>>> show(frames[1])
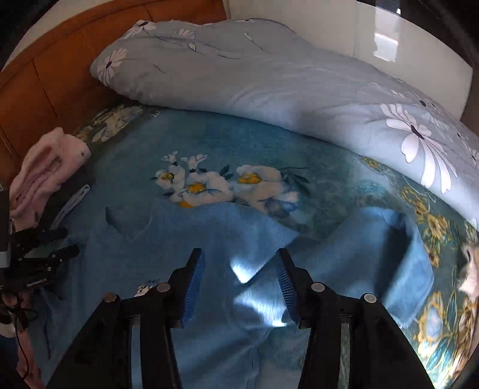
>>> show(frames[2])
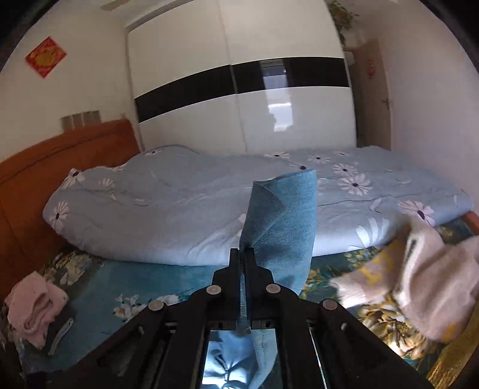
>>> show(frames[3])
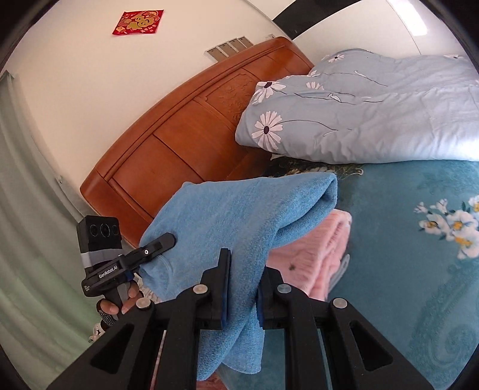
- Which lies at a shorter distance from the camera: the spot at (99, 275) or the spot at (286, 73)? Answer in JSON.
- {"value": "spot at (99, 275)"}
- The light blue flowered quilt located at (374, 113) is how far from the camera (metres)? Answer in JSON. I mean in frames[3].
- {"value_m": 0.429}
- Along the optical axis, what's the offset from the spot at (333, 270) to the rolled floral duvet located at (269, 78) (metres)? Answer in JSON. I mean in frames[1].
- {"value_m": 0.187}
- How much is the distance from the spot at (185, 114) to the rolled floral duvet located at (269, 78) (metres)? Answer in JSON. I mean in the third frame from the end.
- {"value_m": 0.217}
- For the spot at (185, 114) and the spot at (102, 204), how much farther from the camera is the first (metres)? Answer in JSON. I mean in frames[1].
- {"value_m": 0.130}
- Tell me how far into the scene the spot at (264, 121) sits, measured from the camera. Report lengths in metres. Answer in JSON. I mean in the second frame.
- {"value_m": 1.440}
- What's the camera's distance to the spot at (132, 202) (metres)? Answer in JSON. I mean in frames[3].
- {"value_m": 0.676}
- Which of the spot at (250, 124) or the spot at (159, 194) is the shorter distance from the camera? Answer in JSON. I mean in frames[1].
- {"value": "spot at (159, 194)"}
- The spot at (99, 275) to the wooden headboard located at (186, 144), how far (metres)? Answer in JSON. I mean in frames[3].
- {"value_m": 0.684}
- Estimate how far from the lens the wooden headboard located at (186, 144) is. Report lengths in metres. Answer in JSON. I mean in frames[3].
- {"value_m": 0.739}
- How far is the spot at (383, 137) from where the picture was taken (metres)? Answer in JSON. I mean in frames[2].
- {"value_m": 2.025}
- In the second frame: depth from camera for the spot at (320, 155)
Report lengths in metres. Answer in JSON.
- {"value_m": 1.089}
